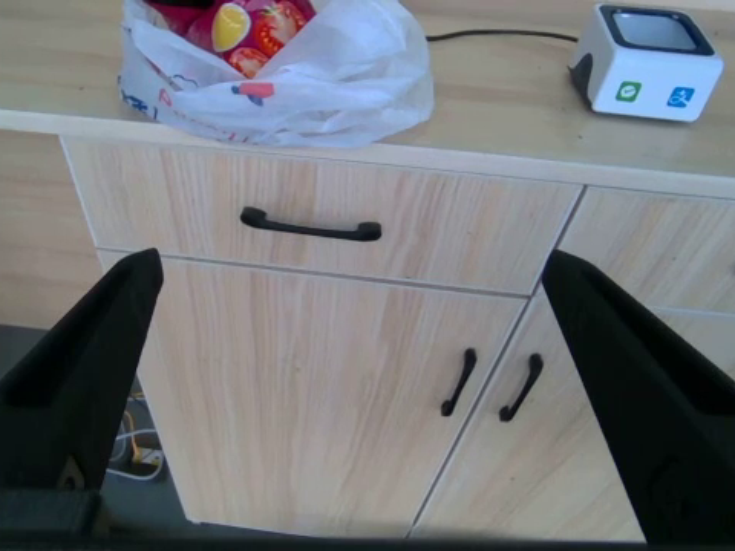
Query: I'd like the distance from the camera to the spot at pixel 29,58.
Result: 474 mm, roughly.
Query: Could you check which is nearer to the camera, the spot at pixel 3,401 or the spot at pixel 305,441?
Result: Should be the spot at pixel 3,401.
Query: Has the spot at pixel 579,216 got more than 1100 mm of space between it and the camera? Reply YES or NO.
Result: NO
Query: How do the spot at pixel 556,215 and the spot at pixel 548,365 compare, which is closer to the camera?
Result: the spot at pixel 556,215
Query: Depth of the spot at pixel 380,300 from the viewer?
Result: That's 533 mm.
